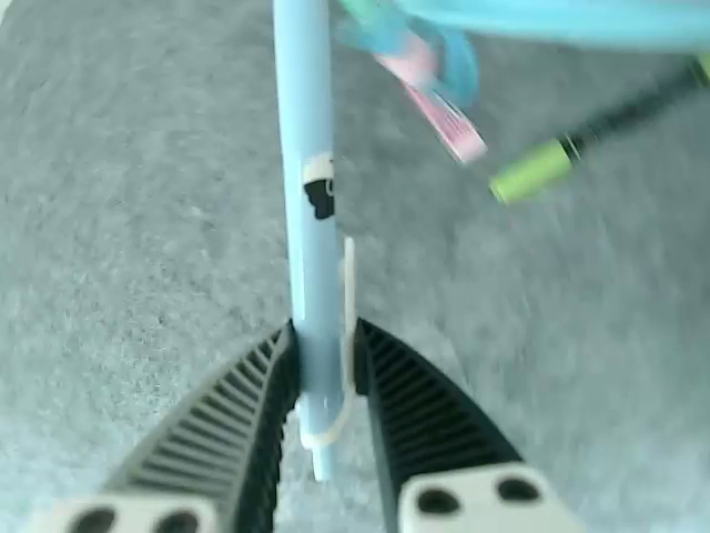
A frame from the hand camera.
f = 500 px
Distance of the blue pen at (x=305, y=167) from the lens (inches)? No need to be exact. 4 in
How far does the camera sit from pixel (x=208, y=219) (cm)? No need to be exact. 31 cm
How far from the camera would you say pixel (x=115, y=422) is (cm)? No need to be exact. 33 cm
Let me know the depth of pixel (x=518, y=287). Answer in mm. 270 mm
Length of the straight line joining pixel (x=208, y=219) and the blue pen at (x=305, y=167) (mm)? 219 mm
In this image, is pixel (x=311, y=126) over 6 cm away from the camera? yes
